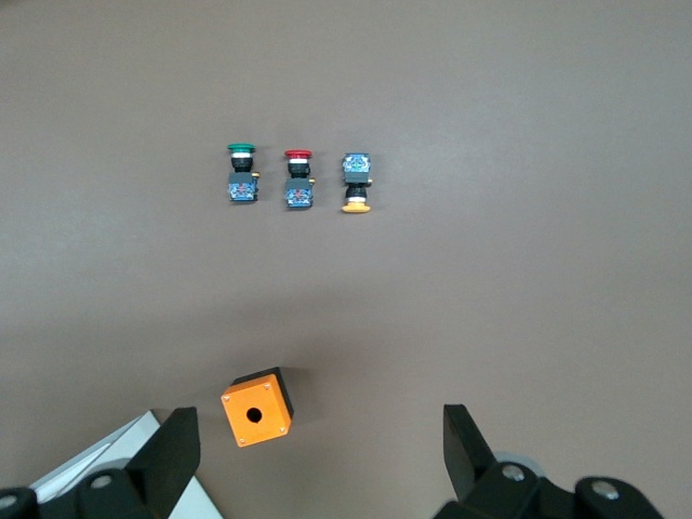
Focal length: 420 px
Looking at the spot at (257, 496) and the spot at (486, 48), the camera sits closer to the spot at (486, 48).
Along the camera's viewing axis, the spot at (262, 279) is 61.6 cm out.
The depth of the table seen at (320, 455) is 64.4 cm.
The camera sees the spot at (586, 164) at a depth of 58.1 cm.
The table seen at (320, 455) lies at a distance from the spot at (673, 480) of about 53.3 cm.
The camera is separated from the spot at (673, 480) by 62.6 cm.
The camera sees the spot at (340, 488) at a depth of 64.9 cm.
